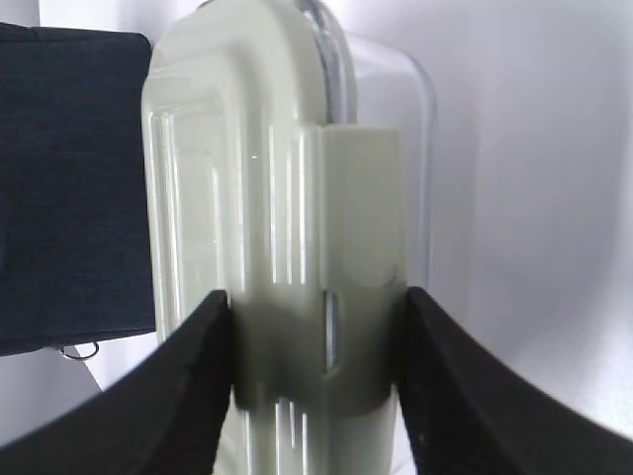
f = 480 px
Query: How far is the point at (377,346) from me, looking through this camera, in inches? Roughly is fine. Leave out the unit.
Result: 4
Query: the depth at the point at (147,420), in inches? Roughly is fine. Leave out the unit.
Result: 3
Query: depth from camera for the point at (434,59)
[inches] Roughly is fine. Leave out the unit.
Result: 6
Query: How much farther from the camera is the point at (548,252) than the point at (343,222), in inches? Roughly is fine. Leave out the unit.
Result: 2
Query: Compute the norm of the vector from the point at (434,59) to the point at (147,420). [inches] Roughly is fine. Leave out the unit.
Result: 5
